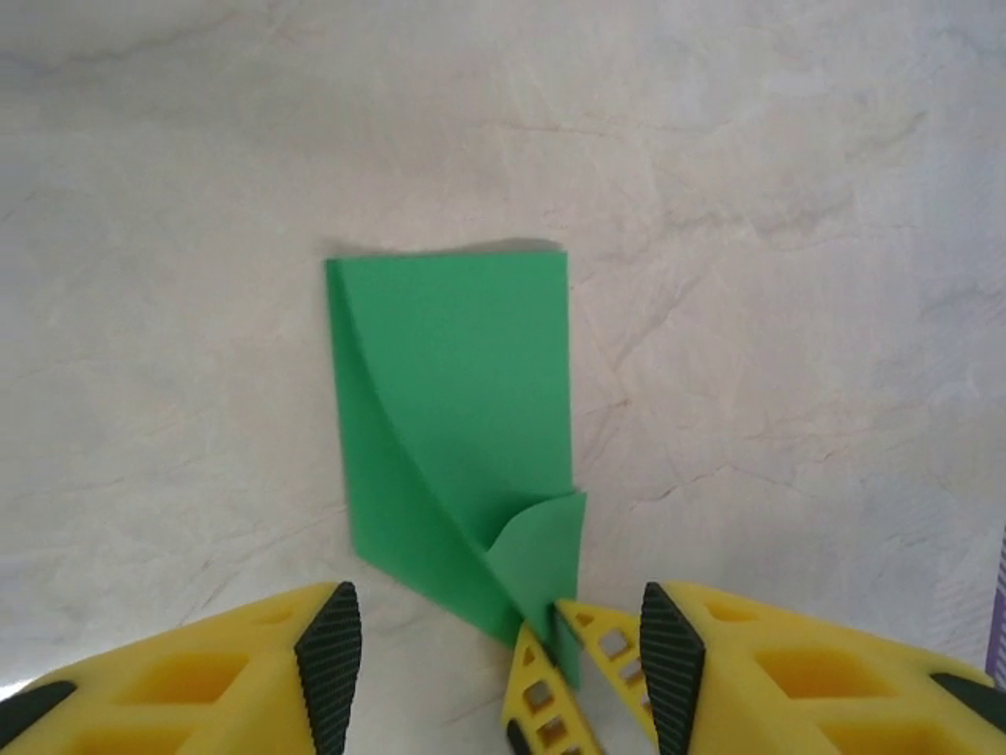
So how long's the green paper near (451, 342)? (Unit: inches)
It's 5.4 in long.
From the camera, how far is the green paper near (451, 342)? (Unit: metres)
0.219 m.
